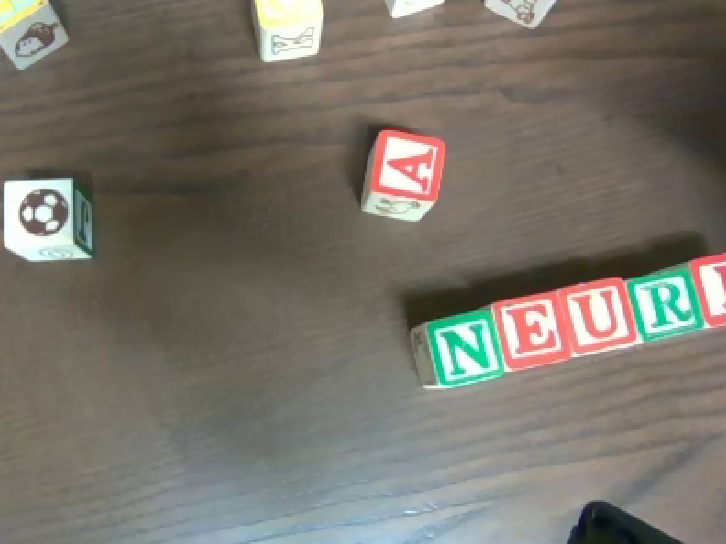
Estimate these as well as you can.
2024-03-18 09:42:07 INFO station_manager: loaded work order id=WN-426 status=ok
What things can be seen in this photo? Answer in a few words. Toy letter and picture blocks, part of a black object
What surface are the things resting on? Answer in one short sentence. They are resting on a dark brown wood-grain surface.
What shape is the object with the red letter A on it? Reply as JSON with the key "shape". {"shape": "cube"}
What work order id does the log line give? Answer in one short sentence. The work order id is WN-426.
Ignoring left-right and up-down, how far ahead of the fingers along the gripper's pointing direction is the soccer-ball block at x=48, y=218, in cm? 17.7 cm
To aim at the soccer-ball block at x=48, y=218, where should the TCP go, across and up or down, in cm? 9.7 cm left, 0.2 cm up
